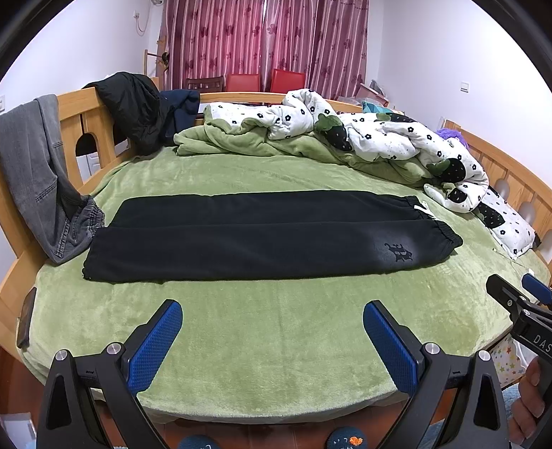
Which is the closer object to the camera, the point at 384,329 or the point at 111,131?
the point at 384,329

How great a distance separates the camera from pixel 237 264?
0.38 m

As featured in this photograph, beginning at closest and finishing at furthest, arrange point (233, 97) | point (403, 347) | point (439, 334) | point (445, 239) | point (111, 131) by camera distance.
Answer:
1. point (403, 347)
2. point (439, 334)
3. point (445, 239)
4. point (111, 131)
5. point (233, 97)

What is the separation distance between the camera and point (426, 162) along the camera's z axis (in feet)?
2.51

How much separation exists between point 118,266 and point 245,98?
1.03 meters

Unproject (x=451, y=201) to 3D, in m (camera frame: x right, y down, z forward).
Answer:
(0.745, -0.115, 0.706)

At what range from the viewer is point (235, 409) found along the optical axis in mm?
198

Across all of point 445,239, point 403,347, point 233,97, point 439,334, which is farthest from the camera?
point 233,97

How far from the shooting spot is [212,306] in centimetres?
31.7

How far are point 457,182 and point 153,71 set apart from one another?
297.5 centimetres

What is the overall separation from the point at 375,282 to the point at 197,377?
0.35 metres

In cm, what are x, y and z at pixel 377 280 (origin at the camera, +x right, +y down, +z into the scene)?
(20.1, 10.9, 39.2)

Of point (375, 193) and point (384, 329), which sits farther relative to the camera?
point (375, 193)

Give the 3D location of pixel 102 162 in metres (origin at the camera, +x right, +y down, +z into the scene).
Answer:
(-0.685, -0.262, 0.641)

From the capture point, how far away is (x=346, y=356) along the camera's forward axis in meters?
0.27

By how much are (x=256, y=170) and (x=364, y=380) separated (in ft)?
2.30

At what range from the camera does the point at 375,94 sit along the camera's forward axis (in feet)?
6.12

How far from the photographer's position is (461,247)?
1.689 feet

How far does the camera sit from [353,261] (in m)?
0.41

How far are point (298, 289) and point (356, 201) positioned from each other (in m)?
0.37

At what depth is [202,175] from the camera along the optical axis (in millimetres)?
707

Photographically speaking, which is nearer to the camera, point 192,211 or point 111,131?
point 192,211

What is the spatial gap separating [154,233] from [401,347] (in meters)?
0.46
